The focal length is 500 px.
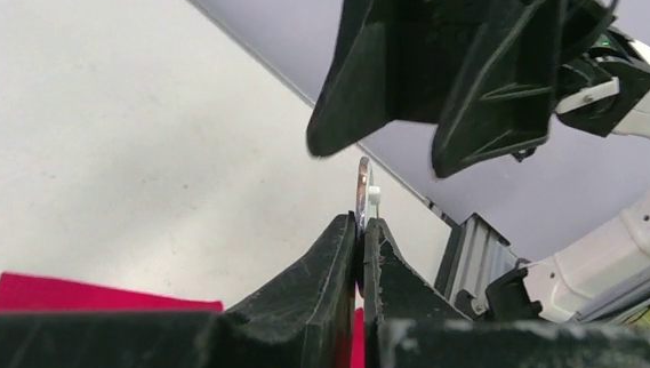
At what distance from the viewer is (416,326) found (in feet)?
0.108

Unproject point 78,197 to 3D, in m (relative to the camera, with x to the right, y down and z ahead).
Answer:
(-0.237, 0.012, 0.506)

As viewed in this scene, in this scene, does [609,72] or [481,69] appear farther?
[609,72]

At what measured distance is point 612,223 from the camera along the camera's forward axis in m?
0.508

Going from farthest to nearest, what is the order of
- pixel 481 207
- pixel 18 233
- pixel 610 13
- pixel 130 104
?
1. pixel 481 207
2. pixel 130 104
3. pixel 18 233
4. pixel 610 13

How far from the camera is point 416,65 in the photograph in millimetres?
240

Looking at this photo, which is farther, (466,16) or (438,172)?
(466,16)

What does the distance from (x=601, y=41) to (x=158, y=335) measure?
345 mm

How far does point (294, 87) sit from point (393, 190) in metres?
0.250

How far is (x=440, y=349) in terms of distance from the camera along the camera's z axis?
0.103 ft

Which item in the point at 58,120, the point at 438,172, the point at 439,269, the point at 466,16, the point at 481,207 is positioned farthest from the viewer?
the point at 481,207

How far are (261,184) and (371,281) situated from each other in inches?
22.36

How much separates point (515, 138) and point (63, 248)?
0.416 m

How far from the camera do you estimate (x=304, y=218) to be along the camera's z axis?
2.154ft

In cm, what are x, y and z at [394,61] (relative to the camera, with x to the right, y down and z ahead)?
(3.5, -6.1, 24.1)

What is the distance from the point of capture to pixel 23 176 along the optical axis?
49.0 centimetres

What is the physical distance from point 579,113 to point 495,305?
352 millimetres

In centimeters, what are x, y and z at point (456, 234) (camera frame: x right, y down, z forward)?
(22.8, 8.8, 84.0)

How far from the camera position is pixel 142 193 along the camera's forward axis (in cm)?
54.7

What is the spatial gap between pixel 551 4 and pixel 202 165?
49.5 centimetres

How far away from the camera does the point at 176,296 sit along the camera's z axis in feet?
1.624

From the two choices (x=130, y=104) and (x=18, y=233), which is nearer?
(x=18, y=233)

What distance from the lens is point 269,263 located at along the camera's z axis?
580mm
